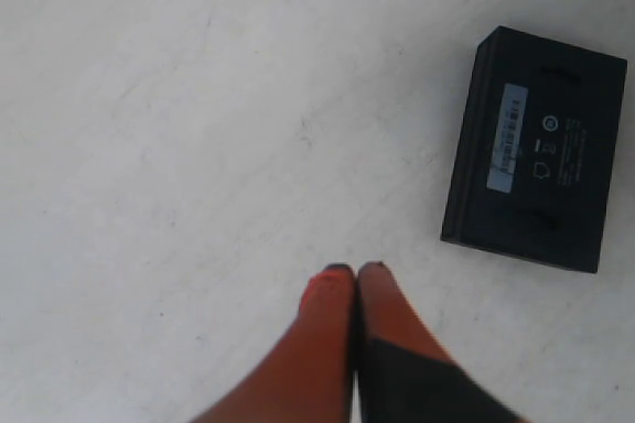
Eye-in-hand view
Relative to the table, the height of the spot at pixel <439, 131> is 0 cm.
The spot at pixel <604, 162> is 2 cm above the table.
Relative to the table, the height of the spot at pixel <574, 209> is 2 cm.
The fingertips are 9 cm off the table.
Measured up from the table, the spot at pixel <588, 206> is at 2 cm.
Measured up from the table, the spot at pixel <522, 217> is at 2 cm.
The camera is 21 cm above the table.
